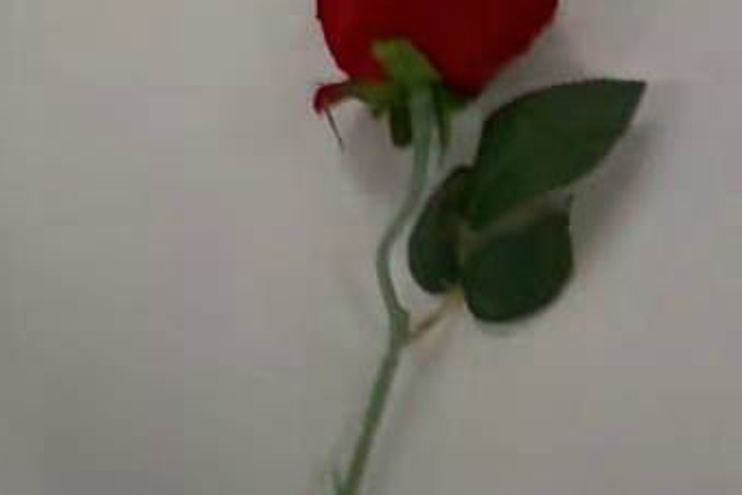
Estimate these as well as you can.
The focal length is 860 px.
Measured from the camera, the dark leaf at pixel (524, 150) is 11.1 in away.
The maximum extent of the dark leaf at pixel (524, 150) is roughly 2.4 in.
